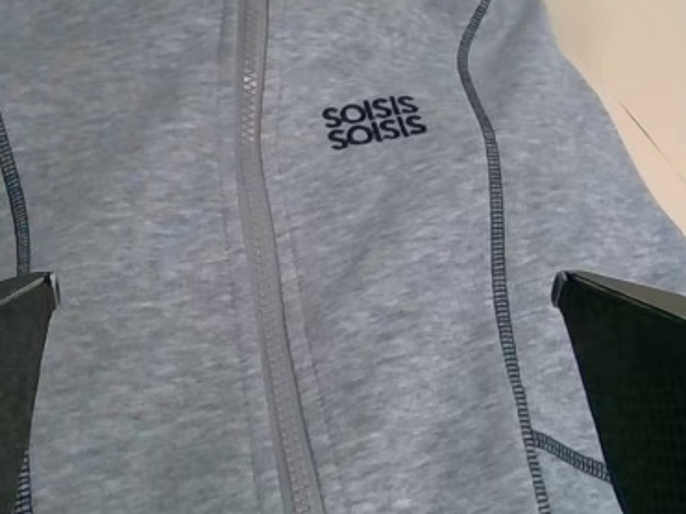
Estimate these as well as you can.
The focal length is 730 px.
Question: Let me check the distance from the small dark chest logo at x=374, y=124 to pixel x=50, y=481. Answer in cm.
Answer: 18.6

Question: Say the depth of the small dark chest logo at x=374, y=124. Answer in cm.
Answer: 30.7

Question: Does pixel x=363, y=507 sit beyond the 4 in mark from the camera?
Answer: yes

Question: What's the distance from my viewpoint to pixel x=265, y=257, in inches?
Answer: 10.5

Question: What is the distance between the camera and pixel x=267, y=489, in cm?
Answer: 22.0

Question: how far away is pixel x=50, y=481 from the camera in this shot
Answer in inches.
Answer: 8.1

